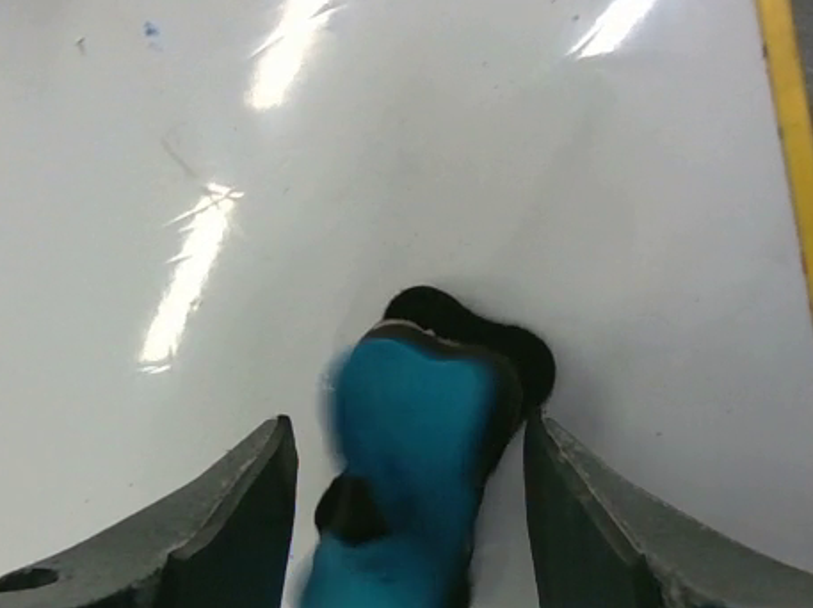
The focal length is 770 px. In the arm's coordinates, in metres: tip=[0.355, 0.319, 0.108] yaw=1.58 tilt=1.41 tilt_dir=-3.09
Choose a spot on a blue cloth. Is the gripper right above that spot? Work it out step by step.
Blue cloth: pixel (413, 399)
Going straight down, the gripper lands at: (409, 433)
Offset right in the image ≈ 0.004 m
Offset up in the image ≈ 0.003 m
Image right, in the arm's axes = (cos(yaw), sin(yaw)) = (cos(1.58), sin(1.58)) = (-0.009, 1.000)
Image up, in the arm's axes = (-sin(yaw), cos(yaw)) = (-1.000, -0.009)
Move = offset right * image right + offset up * image up = 0.004 * (-0.009, 1.000) + 0.003 * (-1.000, -0.009) = (-0.003, 0.004) m
Target = tip + move = (0.355, 0.319) + (-0.003, 0.004) = (0.352, 0.323) m
Length of the move = sqrt((-0.003)^2 + 0.004^2) = 0.005 m
Lined up (within 0.02 m)? 0.005 < 0.02, so yes
